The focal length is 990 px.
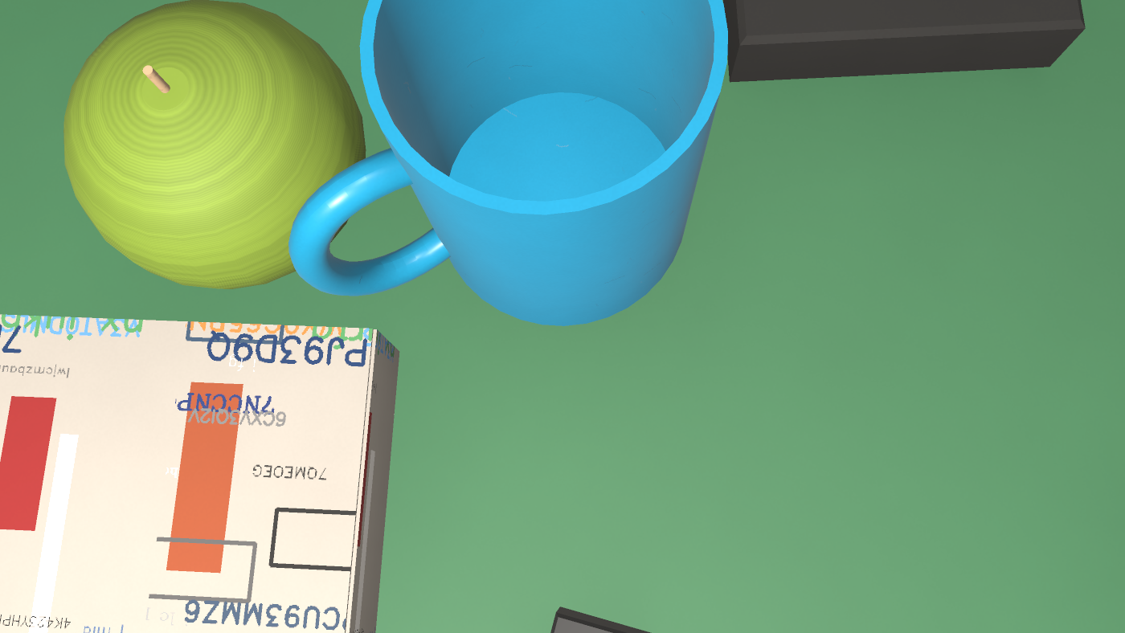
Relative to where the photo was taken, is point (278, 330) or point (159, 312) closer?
point (278, 330)

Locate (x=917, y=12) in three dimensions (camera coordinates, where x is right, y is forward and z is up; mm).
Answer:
(109, 304, 93)

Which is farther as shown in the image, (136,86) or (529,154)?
(529,154)

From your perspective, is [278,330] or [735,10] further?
[735,10]

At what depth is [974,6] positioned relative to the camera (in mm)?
304

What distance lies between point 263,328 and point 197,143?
5.7 centimetres

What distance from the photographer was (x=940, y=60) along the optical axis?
0.32 meters

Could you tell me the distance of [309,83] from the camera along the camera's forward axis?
0.27 m

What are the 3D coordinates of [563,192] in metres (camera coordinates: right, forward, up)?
(0.000, 0.322, 0.040)

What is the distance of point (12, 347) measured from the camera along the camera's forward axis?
0.29 m

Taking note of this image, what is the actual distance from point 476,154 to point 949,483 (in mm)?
180

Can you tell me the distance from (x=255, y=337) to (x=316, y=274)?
0.141 feet

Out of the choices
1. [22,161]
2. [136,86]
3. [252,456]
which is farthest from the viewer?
[22,161]

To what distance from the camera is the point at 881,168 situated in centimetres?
32.3

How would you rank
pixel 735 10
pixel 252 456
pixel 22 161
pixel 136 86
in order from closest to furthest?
pixel 136 86 → pixel 252 456 → pixel 735 10 → pixel 22 161

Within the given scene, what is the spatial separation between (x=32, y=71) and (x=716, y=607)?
29.0 centimetres

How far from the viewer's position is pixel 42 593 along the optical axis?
270mm

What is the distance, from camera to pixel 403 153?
0.21 metres

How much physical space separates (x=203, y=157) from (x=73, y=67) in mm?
126

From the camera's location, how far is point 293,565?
0.27m

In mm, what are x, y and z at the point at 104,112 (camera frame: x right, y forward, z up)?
(-118, 257, 53)

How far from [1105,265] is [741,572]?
15.1 cm

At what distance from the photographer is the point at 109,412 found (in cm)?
28.0
